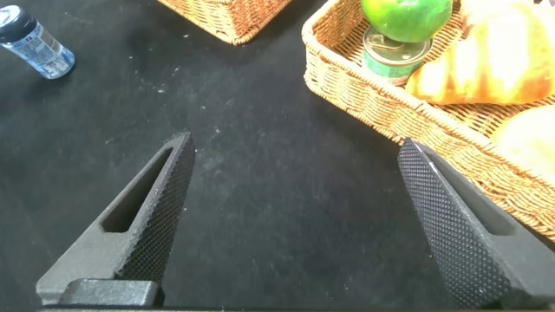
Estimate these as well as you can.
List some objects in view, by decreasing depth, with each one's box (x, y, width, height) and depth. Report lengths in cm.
- blue bottle: [0, 5, 75, 74]; 32.4 cm
- wicker basket: [303, 0, 252, 241]; 31.3 cm
- green tin can: [363, 27, 70, 59]; 27.2 cm
- green fruit: [362, 0, 91, 42]; 24.0 cm
- croissant: [406, 0, 149, 105]; 22.2 cm

